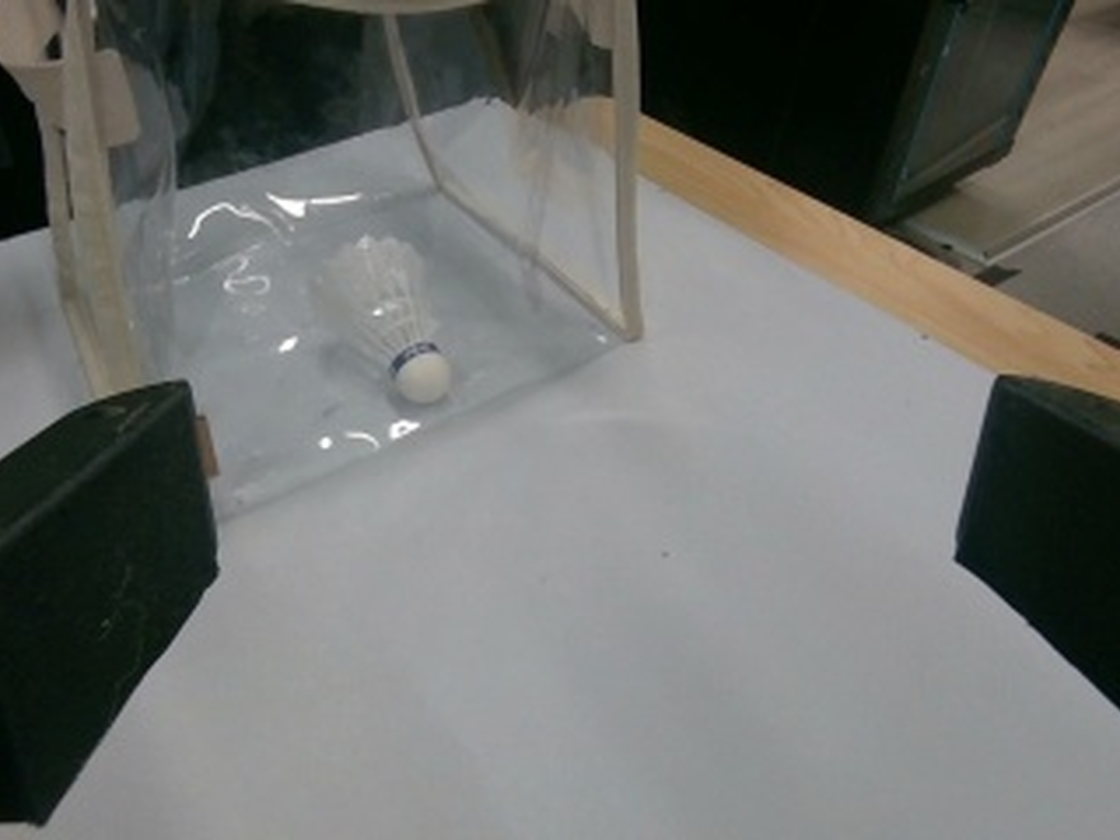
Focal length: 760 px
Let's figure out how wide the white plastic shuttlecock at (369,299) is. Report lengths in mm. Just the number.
46
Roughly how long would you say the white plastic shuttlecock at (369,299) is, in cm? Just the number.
7.4
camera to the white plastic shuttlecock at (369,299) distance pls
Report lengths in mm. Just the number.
363
